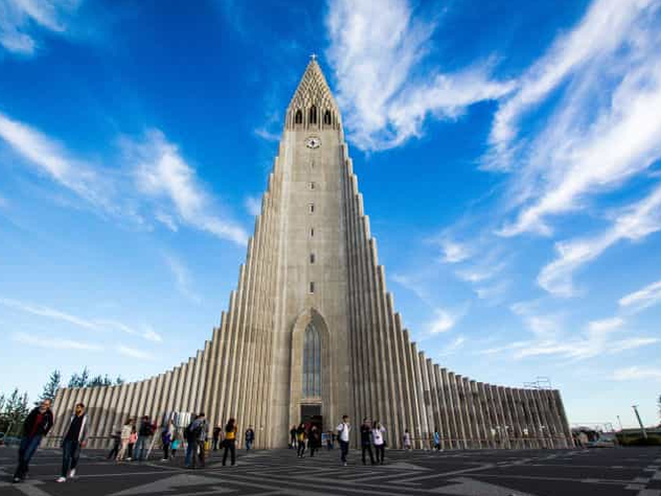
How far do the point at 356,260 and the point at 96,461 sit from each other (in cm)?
2032

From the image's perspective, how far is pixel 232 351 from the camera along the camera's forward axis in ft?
79.6

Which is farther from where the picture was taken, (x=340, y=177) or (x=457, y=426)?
(x=340, y=177)

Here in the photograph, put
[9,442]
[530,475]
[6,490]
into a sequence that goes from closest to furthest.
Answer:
1. [6,490]
2. [530,475]
3. [9,442]

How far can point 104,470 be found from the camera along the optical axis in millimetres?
8912

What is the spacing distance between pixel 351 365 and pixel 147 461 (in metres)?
15.5

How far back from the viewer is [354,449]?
73.1 feet

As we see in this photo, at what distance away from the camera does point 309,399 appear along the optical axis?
82.4ft

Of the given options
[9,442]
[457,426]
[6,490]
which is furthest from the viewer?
[9,442]

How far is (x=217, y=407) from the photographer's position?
2274 cm

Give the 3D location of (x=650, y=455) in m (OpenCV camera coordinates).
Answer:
(11.34, 7.40, 13.29)

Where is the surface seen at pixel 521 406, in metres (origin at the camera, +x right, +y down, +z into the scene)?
(13.78, 11.49, 26.60)

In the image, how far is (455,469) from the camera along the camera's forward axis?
8.94 meters

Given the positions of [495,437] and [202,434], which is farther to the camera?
[495,437]

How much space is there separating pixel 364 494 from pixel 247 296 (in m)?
21.8

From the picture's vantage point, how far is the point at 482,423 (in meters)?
24.6

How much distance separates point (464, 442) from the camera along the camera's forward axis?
23.3 meters

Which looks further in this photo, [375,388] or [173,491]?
[375,388]

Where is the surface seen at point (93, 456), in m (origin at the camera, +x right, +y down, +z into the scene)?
(-10.23, 9.00, 14.88)

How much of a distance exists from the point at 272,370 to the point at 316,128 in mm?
24566

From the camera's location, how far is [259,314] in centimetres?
2629

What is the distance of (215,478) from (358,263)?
2160 centimetres

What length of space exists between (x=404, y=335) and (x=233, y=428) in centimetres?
1637
